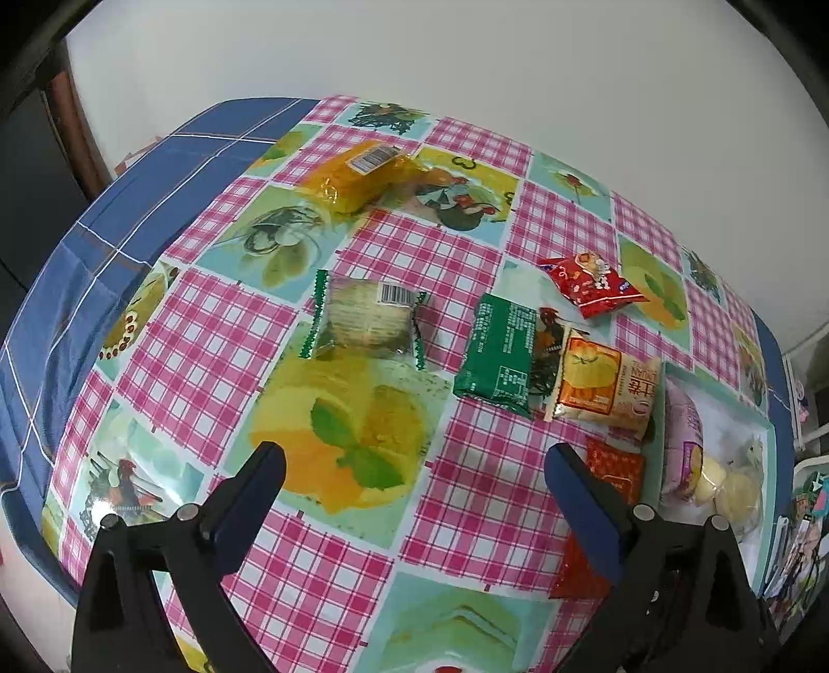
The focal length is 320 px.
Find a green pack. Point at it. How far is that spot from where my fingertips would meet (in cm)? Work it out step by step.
Where the fingertips would meet: pixel (412, 438), depth ≈ 13.1 cm
Green pack: pixel (496, 365), depth ≈ 18.7 cm
Forward = object depth - fingertip depth = 18.7 - 13.1 = 5.6 cm
Right of the fingertips ≈ 5.0 cm
Down from the fingertips ≈ -2.9 cm
Total distance = sqrt(forward^2 + right^2 + down^2) = sqrt(5.6^2 + 5.0^2 + (-2.9)^2) = 8.0 cm
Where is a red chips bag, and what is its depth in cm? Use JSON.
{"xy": [585, 279], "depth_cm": 20.9}
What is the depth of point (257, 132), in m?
0.316
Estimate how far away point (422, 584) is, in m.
0.150
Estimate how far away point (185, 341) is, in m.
0.192
